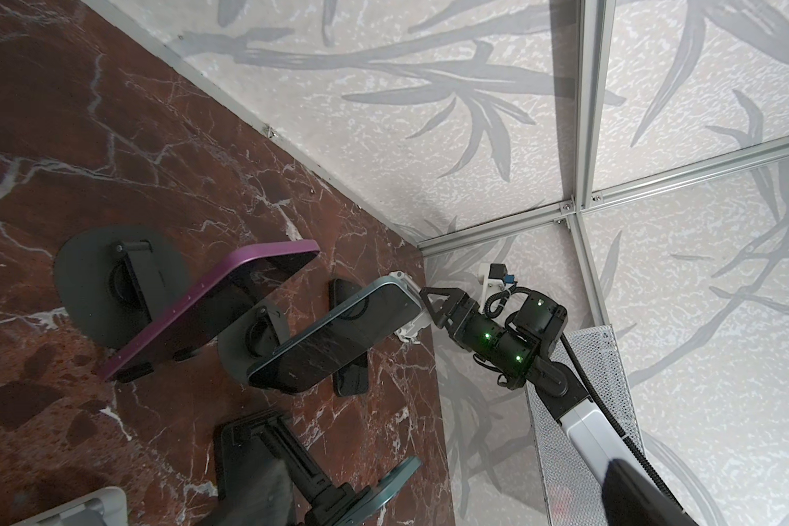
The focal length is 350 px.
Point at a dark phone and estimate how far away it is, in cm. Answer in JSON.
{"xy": [383, 307], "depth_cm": 29.9}
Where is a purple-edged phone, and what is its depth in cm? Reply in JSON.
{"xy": [255, 270], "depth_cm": 19.9}
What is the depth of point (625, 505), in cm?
8.3
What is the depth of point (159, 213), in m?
0.284
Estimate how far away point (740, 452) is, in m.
0.632
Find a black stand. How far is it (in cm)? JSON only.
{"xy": [352, 376], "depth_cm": 47.0}
